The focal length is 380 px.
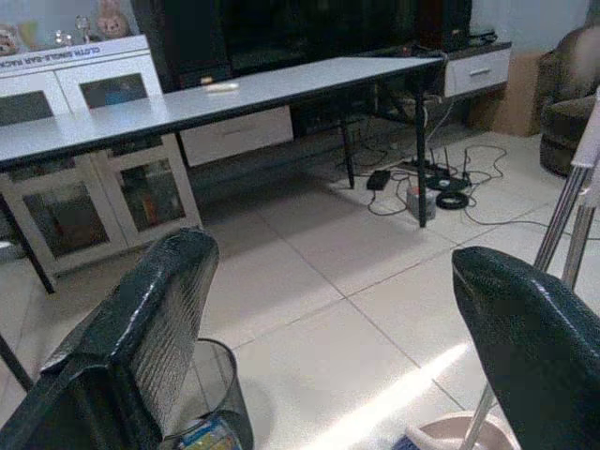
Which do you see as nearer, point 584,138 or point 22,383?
point 584,138

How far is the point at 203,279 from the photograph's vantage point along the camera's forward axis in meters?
0.093

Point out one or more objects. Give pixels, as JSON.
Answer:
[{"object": "table", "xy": [234, 94]}]

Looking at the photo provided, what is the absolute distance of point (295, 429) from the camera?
923 millimetres

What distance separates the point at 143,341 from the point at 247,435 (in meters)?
0.951

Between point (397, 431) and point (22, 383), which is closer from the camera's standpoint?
point (397, 431)

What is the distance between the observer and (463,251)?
109 mm

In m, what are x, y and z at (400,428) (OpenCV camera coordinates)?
(0.231, 0.477, 0.890)

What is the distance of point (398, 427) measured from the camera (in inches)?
35.26

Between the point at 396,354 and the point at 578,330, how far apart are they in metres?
1.086

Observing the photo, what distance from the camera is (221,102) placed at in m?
1.193

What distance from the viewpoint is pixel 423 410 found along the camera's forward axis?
0.921 m

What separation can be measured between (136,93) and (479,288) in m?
1.659

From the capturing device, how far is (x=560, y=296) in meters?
0.070

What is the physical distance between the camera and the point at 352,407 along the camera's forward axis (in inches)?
37.49

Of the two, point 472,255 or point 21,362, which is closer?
point 472,255

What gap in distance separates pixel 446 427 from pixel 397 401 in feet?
0.456

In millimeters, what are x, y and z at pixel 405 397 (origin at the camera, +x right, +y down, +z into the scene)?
(260, 433, 958)
